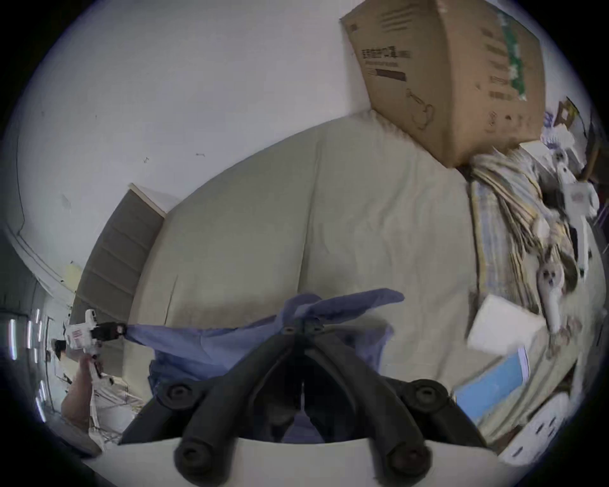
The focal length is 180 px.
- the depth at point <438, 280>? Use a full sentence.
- In this image, the depth of point <438, 280> is roughly 24.0 cm.
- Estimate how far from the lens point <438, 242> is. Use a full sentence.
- From the lens, point <438, 242> is about 27.1 cm away.
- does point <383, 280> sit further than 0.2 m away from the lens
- yes
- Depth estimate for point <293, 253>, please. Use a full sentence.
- The distance between the lens and point <293, 253> is 38.8 cm.
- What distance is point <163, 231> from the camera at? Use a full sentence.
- From where the picture was taken, point <163, 231> is about 89.8 cm away.
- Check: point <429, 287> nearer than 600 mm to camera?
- yes
